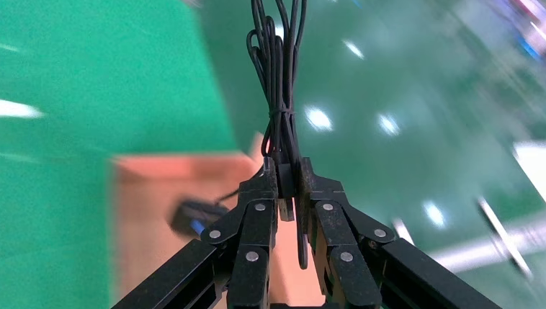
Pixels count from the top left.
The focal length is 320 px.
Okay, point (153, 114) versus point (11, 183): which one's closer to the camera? point (11, 183)
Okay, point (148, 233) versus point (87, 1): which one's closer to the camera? point (148, 233)
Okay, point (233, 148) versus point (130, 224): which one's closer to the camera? point (130, 224)
